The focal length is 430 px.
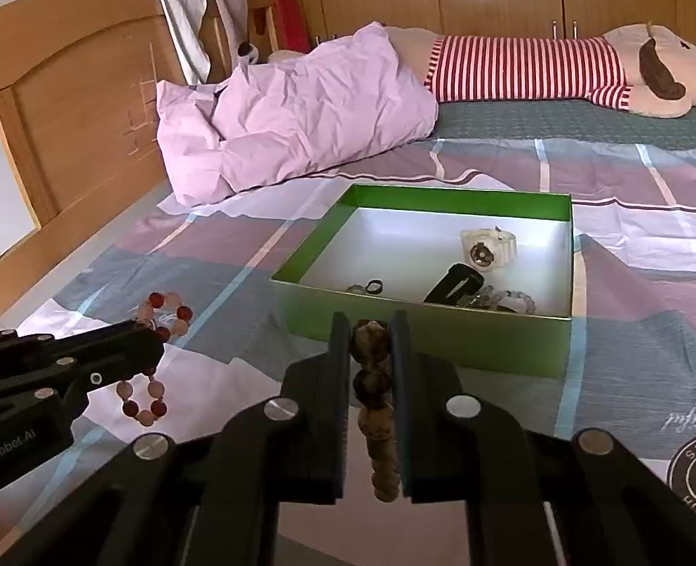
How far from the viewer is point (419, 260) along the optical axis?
50.7 cm

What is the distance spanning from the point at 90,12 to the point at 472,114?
2.757ft

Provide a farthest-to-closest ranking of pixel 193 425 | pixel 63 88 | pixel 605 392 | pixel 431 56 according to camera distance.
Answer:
1. pixel 431 56
2. pixel 63 88
3. pixel 193 425
4. pixel 605 392

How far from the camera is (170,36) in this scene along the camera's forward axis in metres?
0.748

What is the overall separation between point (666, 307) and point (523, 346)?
15.8 centimetres

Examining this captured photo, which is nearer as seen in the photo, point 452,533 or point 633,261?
point 452,533

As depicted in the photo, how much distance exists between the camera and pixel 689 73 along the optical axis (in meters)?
0.696

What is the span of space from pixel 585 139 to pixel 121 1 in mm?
940

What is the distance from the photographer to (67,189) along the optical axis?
1.969 ft

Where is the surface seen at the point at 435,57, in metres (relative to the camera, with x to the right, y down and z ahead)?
(0.220, -0.567, 0.971)

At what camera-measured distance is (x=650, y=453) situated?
25.2cm

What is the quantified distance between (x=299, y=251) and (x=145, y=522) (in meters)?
0.402

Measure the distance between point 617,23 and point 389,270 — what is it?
3.637 ft

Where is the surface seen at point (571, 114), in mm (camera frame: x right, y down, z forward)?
(506, -366, 826)

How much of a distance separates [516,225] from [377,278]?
0.570 feet

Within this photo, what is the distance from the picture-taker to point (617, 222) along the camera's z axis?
19.00 inches

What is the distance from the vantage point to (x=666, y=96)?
712 mm

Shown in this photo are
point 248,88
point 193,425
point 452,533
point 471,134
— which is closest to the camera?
point 452,533

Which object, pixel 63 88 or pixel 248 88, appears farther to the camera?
pixel 248 88

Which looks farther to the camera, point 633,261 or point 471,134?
point 471,134

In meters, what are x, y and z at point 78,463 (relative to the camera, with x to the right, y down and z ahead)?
(-0.258, 0.184, 0.331)

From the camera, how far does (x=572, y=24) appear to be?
96.6cm

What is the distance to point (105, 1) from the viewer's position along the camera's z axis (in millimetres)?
563
